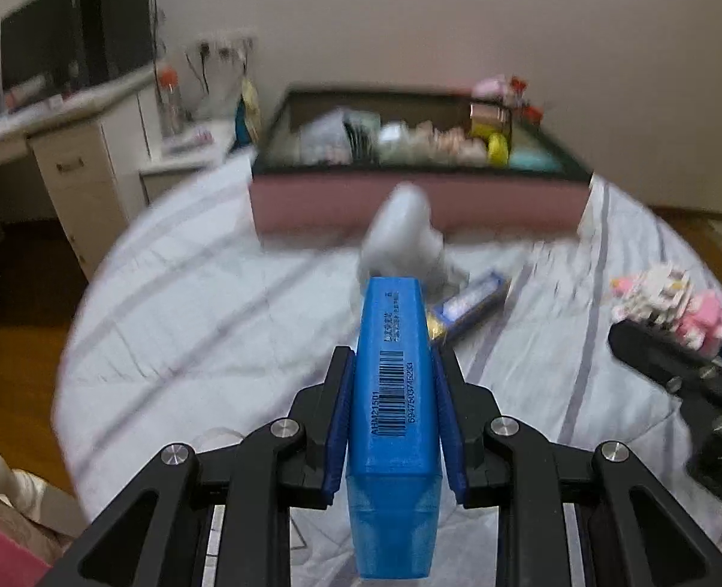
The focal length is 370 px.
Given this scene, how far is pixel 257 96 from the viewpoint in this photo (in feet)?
3.98

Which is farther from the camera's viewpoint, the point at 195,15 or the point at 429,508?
the point at 195,15

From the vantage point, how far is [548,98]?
127.2cm

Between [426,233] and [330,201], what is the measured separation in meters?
0.08

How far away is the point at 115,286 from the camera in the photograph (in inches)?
8.79

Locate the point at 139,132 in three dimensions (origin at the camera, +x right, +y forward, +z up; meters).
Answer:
(-0.728, 0.956, 0.495)

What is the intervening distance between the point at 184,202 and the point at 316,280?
0.17 metres

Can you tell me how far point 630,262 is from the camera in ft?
0.83

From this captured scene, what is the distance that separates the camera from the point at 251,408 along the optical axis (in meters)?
0.17

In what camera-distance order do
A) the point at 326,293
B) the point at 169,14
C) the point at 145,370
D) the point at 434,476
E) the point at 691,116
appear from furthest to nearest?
the point at 691,116 > the point at 169,14 > the point at 326,293 > the point at 145,370 > the point at 434,476

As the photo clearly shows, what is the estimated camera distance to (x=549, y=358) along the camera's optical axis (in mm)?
191

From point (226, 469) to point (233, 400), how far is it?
0.10 m

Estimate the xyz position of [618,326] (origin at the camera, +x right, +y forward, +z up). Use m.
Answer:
(0.102, 0.122, -0.016)

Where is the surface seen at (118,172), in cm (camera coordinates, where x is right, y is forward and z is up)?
(-71.5, 86.6, 33.1)

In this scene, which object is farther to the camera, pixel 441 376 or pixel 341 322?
pixel 341 322

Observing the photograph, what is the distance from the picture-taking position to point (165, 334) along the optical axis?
0.20 meters

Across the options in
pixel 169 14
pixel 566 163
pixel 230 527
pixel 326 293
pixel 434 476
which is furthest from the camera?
pixel 169 14

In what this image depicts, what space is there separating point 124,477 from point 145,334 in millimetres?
90

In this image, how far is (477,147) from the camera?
1.031ft

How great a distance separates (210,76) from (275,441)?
4.711 feet

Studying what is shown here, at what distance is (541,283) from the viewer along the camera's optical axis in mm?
238

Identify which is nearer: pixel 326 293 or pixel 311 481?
pixel 311 481

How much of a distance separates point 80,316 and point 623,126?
6.734 ft
